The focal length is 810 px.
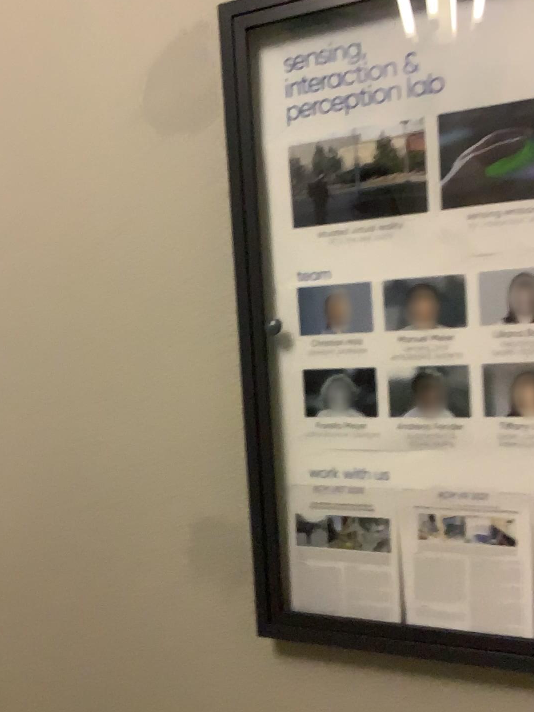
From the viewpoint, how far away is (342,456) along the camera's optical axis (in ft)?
4.64

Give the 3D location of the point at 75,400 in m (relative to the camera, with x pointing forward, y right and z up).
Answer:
(1.67, -0.40, -0.09)

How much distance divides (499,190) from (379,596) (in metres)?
0.71

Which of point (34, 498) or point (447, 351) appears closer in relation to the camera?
point (447, 351)

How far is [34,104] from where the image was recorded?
5.50 ft

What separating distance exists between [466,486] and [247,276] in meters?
0.53

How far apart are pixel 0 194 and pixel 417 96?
0.92 meters

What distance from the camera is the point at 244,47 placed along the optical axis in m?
1.43

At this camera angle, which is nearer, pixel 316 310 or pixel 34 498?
pixel 316 310

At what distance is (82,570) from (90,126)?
915mm

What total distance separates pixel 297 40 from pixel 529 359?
674 mm

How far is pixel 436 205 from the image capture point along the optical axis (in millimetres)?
1308

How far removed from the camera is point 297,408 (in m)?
1.44

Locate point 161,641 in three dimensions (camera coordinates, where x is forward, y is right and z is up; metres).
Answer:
(1.62, -0.21, -0.58)

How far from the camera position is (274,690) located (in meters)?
1.52

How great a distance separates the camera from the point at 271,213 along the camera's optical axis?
144cm

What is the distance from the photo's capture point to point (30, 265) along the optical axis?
1706 millimetres

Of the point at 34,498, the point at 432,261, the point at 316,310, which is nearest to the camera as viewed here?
the point at 432,261

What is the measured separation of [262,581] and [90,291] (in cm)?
67

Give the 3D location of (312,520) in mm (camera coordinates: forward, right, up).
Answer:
(1443, 81, -296)

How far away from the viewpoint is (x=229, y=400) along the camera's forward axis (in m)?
1.51

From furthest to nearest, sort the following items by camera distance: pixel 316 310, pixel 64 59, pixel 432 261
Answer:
pixel 64 59 → pixel 316 310 → pixel 432 261

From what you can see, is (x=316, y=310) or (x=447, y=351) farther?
(x=316, y=310)
